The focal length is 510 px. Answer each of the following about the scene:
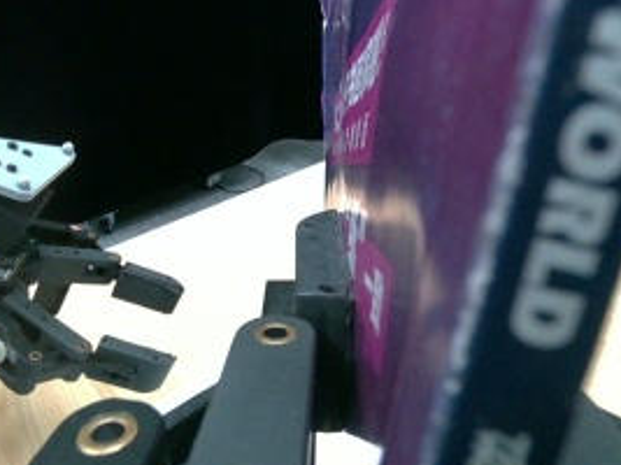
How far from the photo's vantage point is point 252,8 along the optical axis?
1.454 m

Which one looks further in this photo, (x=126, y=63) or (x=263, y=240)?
(x=126, y=63)

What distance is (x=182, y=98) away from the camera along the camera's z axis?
4.825ft

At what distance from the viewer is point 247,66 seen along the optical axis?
1.552m

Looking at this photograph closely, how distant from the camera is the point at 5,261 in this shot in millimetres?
249

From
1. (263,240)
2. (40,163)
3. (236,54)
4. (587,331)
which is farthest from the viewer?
(236,54)

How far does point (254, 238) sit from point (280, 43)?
1236 mm

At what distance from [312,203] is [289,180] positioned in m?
0.062

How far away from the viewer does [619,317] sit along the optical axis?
0.370 meters

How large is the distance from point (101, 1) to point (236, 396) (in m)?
1.356

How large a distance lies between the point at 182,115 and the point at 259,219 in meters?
1.096

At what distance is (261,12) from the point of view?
1481 millimetres

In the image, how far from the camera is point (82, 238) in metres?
0.307

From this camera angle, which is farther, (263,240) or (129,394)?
(263,240)

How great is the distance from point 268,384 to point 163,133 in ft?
5.010

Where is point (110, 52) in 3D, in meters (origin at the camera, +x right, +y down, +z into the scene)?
(-0.506, -0.457, 1.268)

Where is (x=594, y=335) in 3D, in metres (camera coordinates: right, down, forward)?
(0.022, 0.008, 0.039)

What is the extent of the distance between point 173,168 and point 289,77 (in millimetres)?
481

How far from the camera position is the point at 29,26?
111.8cm

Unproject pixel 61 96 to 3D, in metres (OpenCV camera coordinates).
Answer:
(-0.617, -0.338, 1.245)

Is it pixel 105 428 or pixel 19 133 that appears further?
pixel 19 133

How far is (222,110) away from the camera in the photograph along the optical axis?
1580 millimetres

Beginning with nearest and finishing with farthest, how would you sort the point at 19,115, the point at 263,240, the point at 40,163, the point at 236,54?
the point at 40,163 → the point at 263,240 → the point at 19,115 → the point at 236,54
